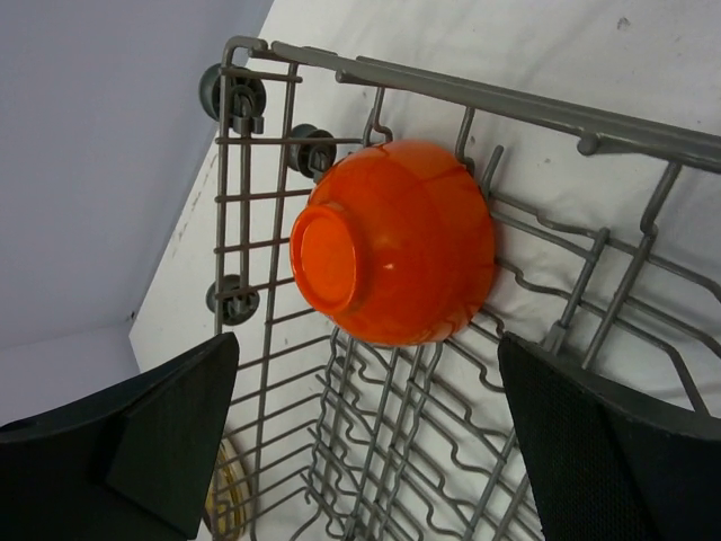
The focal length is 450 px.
> Would shoving the rack wheel at <239, 309> rightward bring it closer to the middle of the picture? Answer in JSON.
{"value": "yes"}
> If the rack wheel at <239, 309> must end up exactly halfway across the photo, which way does it travel, right or left? Answer in JSON.
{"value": "right"}
